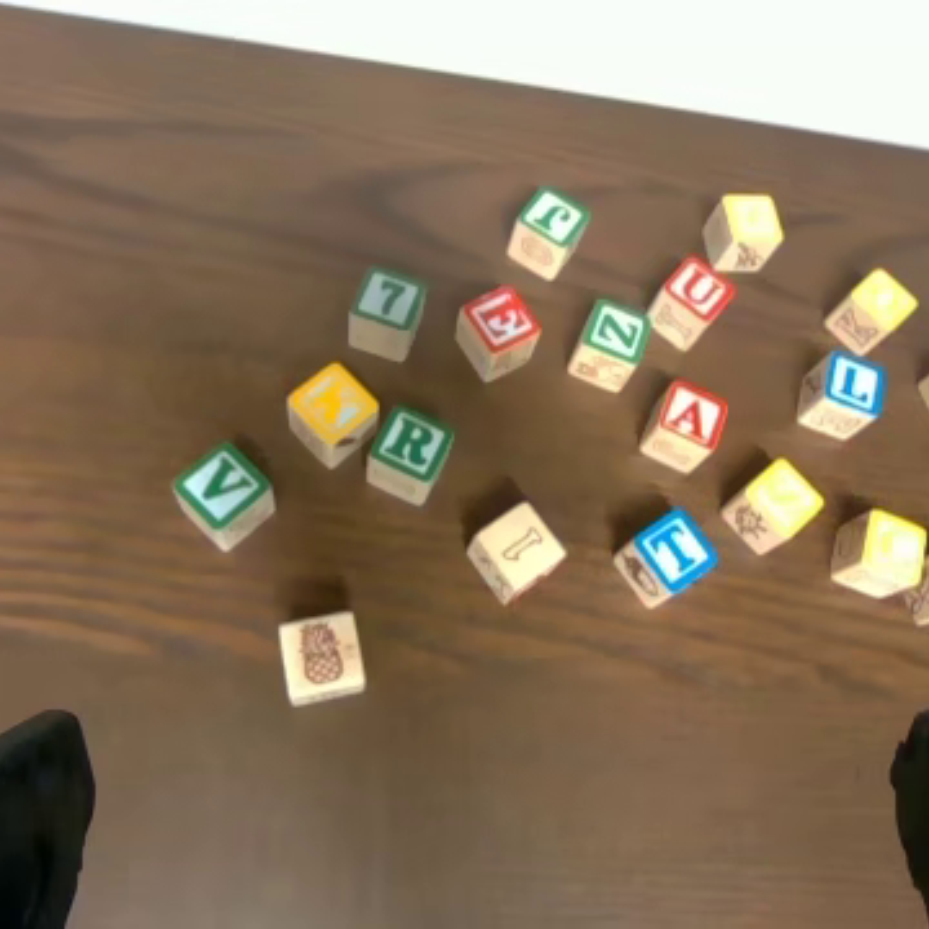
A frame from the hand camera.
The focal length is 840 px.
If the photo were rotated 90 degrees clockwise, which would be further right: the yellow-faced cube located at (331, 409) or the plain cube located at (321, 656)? the yellow-faced cube
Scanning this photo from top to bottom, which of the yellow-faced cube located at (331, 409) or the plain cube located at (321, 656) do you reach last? the plain cube
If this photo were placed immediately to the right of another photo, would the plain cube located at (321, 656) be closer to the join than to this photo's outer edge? yes
